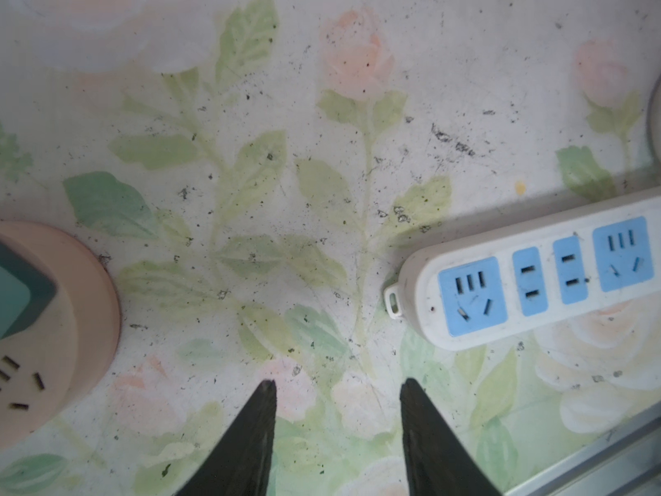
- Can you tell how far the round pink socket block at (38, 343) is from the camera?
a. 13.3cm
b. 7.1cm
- a. 13.3cm
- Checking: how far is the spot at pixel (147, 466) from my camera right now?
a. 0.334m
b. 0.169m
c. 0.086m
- b. 0.169m
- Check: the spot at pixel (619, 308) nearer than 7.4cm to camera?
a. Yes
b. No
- b. No
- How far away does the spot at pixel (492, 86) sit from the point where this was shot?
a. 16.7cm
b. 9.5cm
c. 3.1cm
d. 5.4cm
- a. 16.7cm
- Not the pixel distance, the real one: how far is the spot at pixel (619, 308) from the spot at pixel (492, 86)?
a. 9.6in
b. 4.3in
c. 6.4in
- c. 6.4in
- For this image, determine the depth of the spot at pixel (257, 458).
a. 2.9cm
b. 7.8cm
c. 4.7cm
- b. 7.8cm
